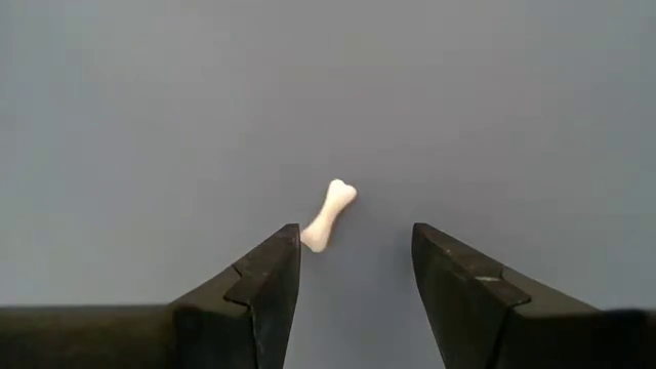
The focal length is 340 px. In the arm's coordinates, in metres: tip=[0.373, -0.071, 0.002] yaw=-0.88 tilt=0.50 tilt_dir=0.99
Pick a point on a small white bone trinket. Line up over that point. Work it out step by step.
Small white bone trinket: pixel (328, 216)
Spot straight below the gripper: (360, 237)
Offset right in the image ≈ -0.011 m
Offset up in the image ≈ 0.007 m
Image right, in the arm's axes = (cos(yaw), sin(yaw)) = (cos(-0.88), sin(-0.88)) = (0.637, -0.771)
Image up, in the arm's axes = (-sin(yaw), cos(yaw)) = (0.771, 0.637)
Move = offset right × image right + offset up × image up = -0.011 × (0.637, -0.771) + 0.007 × (0.771, 0.637) = (-0.002, 0.013) m
New position = tip + move = (0.373, -0.071) + (-0.002, 0.013) = (0.371, -0.058) m
Distance to move = √((-0.002)² + 0.013²) = 0.013 m
Lined up to begin with (within 0.02 m)? 0.013 < 0.02, so yes
